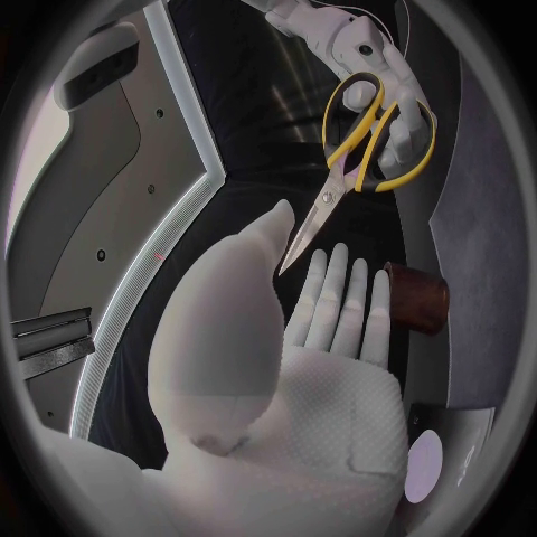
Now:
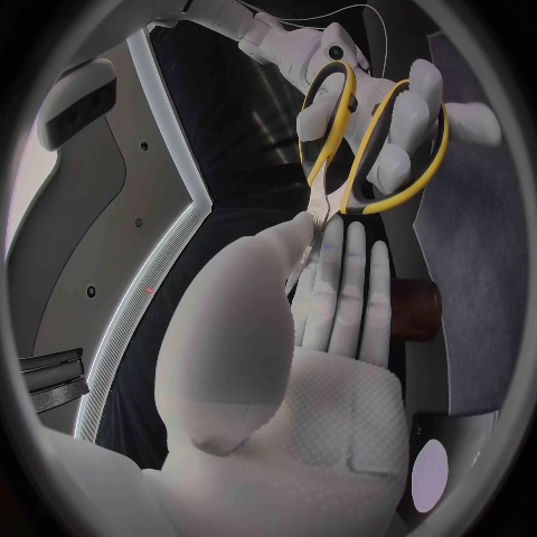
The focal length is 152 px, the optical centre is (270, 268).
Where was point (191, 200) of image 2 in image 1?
[205, 171]
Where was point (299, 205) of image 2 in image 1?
[314, 185]
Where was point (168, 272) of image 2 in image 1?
[178, 240]
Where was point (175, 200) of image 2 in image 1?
[188, 169]
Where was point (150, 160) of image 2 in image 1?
[165, 128]
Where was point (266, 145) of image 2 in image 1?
[284, 122]
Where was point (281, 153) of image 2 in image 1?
[298, 131]
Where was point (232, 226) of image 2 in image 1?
[244, 199]
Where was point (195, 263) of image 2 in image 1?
[205, 233]
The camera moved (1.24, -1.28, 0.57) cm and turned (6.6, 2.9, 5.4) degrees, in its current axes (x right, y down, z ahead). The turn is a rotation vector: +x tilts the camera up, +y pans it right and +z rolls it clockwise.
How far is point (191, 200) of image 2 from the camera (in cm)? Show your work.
Match in image 1: (205, 171)
Lens distortion: too large to triangulate
Estimated depth ≈ 140.8 cm
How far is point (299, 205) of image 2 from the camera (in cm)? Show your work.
Match in image 1: (314, 185)
Lens distortion: too large to triangulate
Estimated depth ≈ 114.9 cm
